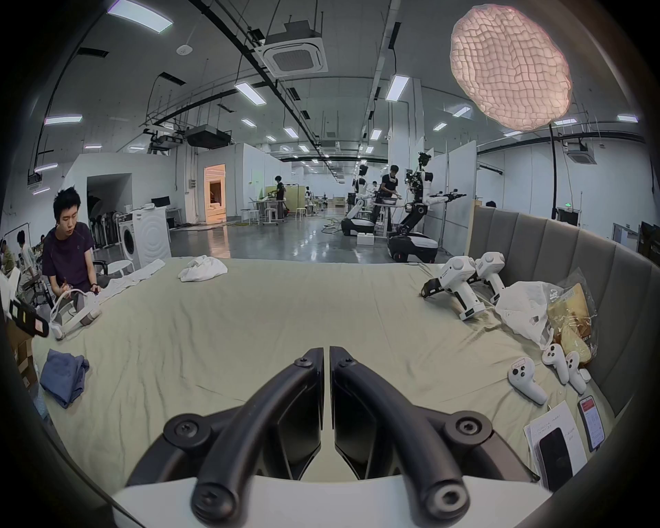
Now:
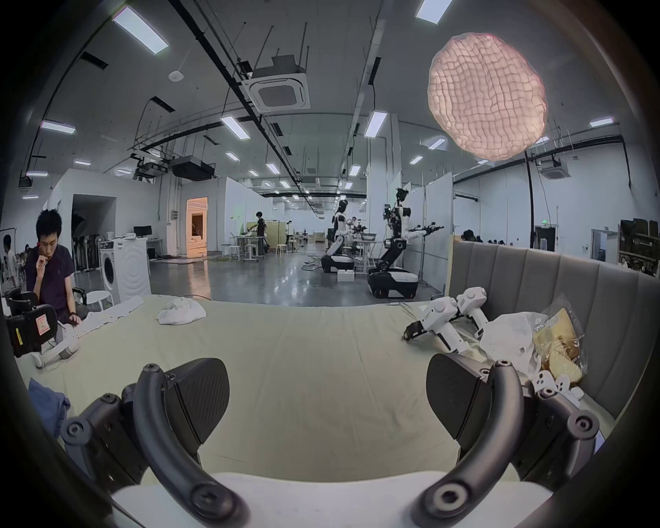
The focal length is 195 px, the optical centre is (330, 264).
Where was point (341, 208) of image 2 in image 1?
[362, 171]
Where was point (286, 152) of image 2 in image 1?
[305, 116]
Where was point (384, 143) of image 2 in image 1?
[406, 108]
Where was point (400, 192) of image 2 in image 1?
[422, 157]
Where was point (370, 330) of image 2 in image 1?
[388, 285]
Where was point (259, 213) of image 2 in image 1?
[278, 178]
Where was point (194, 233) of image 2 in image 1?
[212, 200]
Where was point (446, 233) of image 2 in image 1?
[468, 201]
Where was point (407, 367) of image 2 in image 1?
[423, 322]
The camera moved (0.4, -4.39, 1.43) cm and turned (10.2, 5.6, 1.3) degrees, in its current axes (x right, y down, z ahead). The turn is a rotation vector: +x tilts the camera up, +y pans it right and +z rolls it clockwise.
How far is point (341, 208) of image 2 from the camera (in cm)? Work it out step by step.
Match in image 1: (362, 171)
Lens distortion: too large to triangulate
Depth ~ 417.3 cm
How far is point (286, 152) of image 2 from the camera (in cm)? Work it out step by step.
Match in image 1: (305, 116)
Lens distortion: too large to triangulate
Depth ~ 704.2 cm
